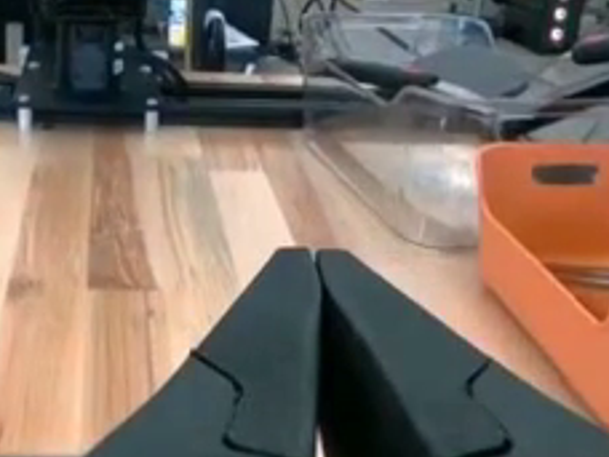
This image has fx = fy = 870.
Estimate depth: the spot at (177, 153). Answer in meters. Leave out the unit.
0.694
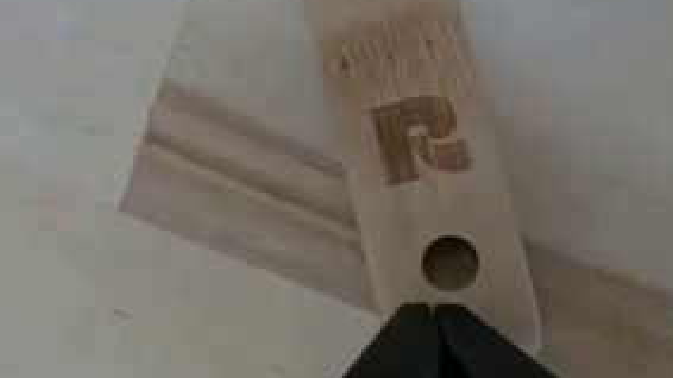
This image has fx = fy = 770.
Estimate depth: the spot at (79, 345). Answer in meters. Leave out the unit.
0.121
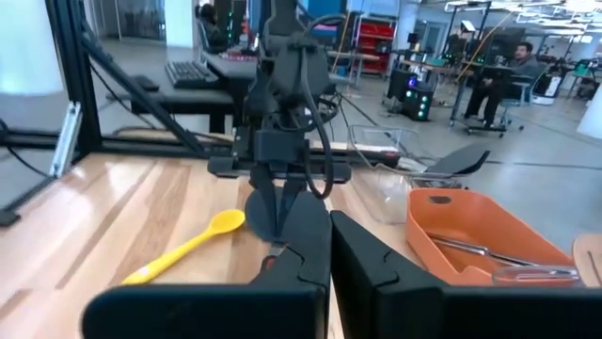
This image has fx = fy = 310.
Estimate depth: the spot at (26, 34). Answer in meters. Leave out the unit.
3.252
